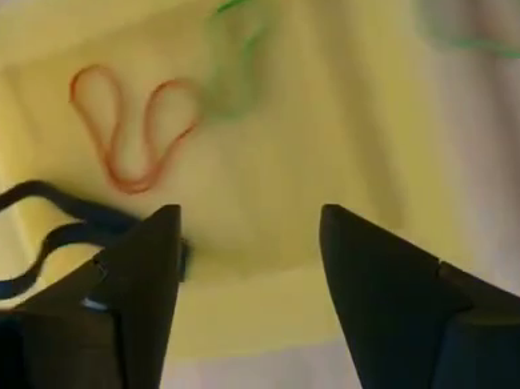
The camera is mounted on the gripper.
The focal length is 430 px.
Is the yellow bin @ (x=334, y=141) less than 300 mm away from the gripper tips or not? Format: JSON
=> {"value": true}
